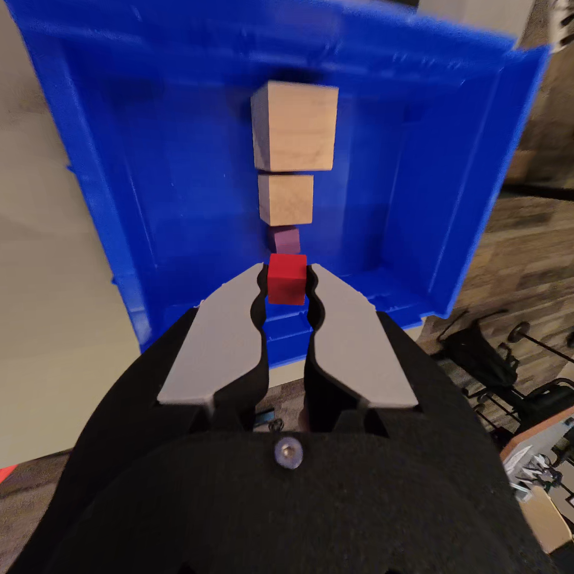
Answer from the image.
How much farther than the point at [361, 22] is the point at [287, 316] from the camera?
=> Roughly 12.4 centimetres
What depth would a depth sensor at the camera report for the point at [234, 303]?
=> Roughly 9.6 centimetres
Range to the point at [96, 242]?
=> Roughly 20.1 centimetres
